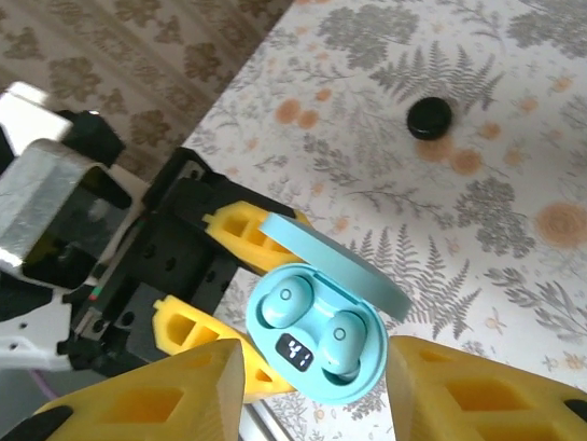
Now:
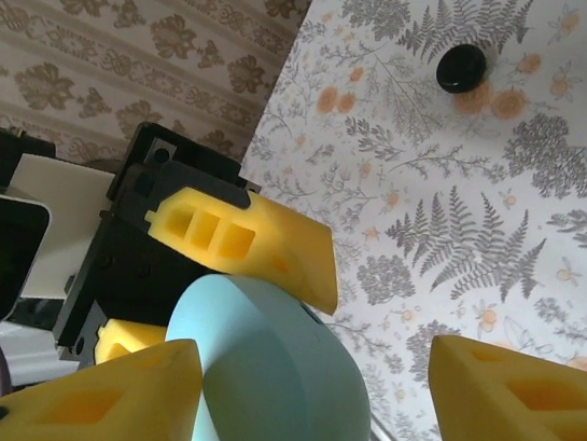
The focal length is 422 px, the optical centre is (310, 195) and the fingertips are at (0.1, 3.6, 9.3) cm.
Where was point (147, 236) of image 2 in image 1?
[201, 233]
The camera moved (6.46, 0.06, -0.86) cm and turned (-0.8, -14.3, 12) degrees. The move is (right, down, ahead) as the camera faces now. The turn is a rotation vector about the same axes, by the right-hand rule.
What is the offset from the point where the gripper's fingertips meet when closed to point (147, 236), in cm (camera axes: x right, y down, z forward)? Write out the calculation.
In image 1: (201, 233)
Lens distortion: small
With the camera's turn undone = (201, 233) rotated by (0.8, 14.3, -12) degrees = (317, 236)
Disparity in x = 317 - 147 = 170 px
Pixels from centre = 317 - 310 = 7 px
Depth = (focal length × move right - pixels from centre × move ahead) / disparity = (422 × 6.46 - 7 × (-0.86)) / 170 = (2726.12 - (-6.02)) / 170 = 2732.14 / 170 = 16.1 cm
Right of the camera = (x - centre x) × depth / focal length = (147 - 310) × 16.1 / 422 = -6.2 cm
Down from the camera = (y - centre y) × depth / focal length = (236 - 195) × 16.1 / 422 = 1.6 cm
Offset = (right, down, depth) - fingertips = (-6.2, 1.6, 16.1) - (0.1, 3.6, 9.3) = (-6.3, -2.0, 6.8) cm
If I closed now, would that point be between the fingertips? no
